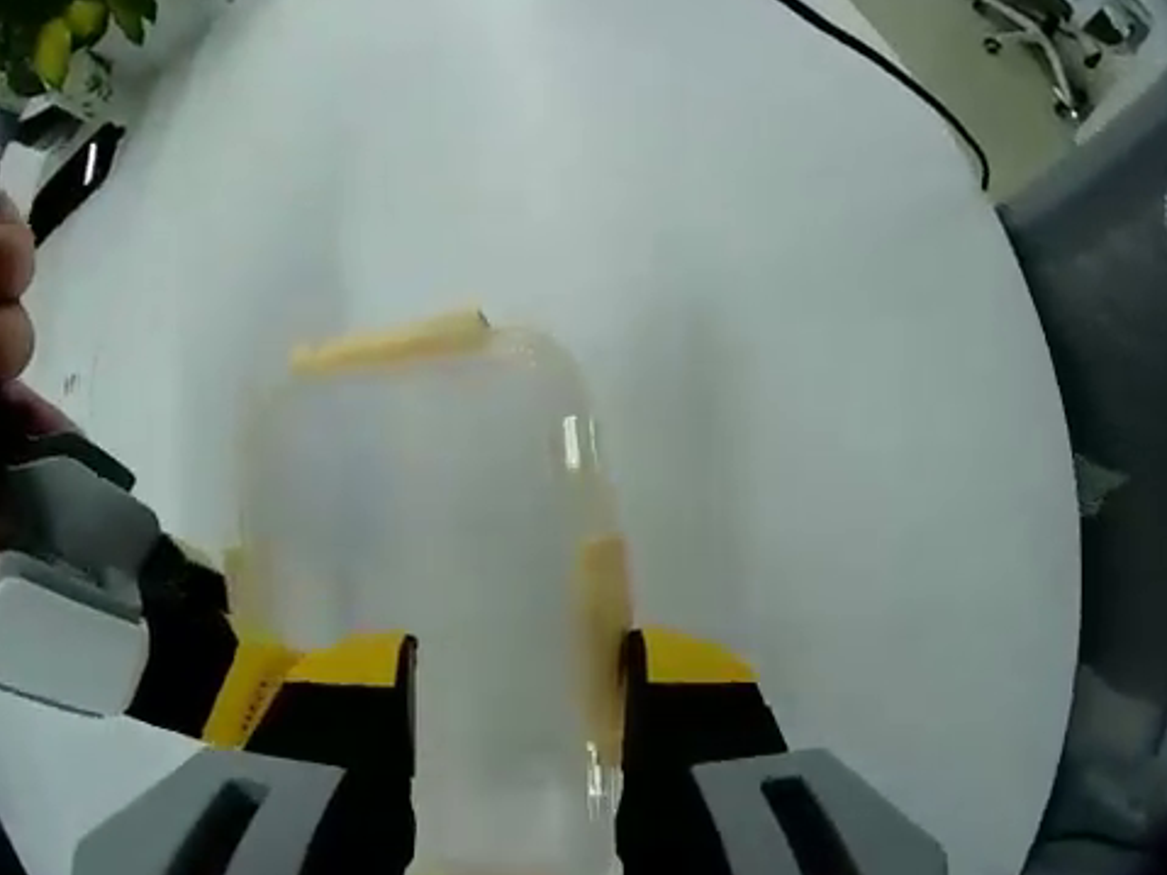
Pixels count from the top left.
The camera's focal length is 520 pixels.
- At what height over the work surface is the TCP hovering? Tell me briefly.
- The tool tip's height over the work surface is 6.8 cm.
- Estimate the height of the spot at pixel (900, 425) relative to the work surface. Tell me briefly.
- Relative to the work surface, the height of the spot at pixel (900, 425) is 0.0 cm.
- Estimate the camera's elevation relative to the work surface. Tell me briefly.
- The camera is 19.6 cm above the work surface.
